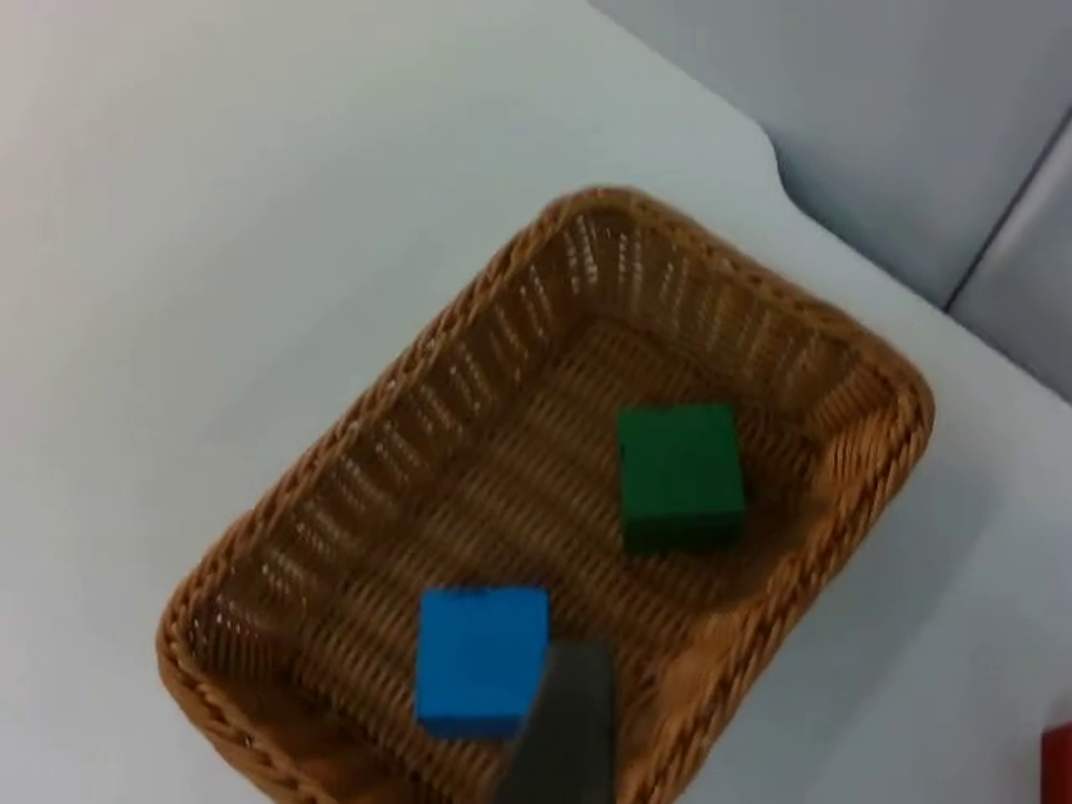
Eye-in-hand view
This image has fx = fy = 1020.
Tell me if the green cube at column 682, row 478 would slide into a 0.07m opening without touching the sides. yes
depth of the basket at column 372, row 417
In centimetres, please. About 42.8cm.
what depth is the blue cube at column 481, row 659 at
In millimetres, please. Depth: 385mm.
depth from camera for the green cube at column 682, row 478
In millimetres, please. Approximately 412mm.
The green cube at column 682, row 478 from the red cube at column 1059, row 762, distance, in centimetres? Somewhere around 18.1cm.
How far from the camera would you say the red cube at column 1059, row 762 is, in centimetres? About 39.9cm.
